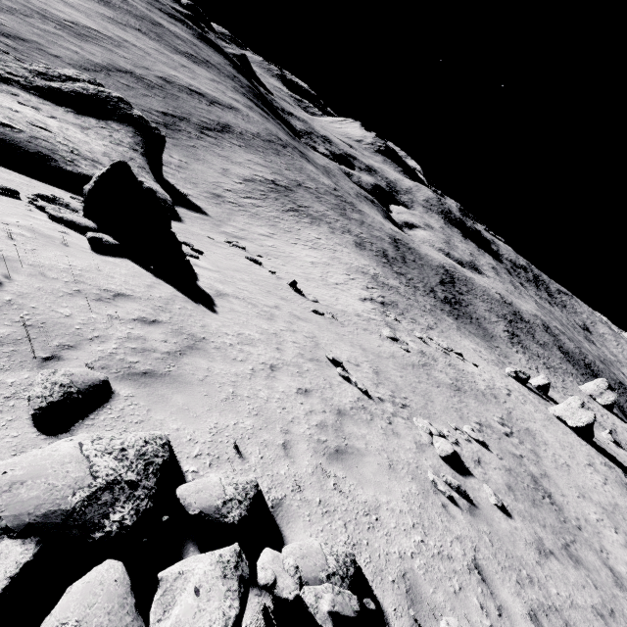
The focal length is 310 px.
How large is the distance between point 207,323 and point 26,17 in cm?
7764

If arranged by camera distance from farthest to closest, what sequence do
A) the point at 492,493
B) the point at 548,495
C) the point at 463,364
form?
the point at 463,364 > the point at 548,495 > the point at 492,493

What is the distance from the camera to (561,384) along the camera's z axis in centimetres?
6134

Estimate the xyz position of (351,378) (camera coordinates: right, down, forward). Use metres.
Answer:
(1.36, 2.35, 11.30)

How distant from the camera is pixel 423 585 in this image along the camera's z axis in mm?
4625

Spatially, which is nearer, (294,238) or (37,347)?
(37,347)

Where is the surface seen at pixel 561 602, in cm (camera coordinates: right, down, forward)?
(518, 602, 654)

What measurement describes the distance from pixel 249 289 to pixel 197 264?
260 centimetres

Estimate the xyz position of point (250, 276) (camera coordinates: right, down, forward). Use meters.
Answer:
(-3.50, -2.04, 17.38)

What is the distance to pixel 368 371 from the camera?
42.9 ft

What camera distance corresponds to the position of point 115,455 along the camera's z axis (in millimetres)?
3570

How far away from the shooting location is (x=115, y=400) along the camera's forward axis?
15.4 ft

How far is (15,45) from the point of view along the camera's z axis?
132 feet

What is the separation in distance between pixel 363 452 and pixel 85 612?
226 inches

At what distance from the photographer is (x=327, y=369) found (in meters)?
10.8

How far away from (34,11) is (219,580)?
90.6 metres

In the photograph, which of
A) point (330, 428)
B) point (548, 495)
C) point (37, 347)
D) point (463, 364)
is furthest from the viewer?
point (463, 364)

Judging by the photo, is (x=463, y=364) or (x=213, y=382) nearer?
(x=213, y=382)

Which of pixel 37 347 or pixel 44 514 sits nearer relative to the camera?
pixel 44 514

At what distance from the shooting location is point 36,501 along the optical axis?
2.79 metres

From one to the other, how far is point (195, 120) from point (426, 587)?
70.5 metres

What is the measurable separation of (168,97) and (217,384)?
72626 mm

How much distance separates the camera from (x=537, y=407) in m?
26.6
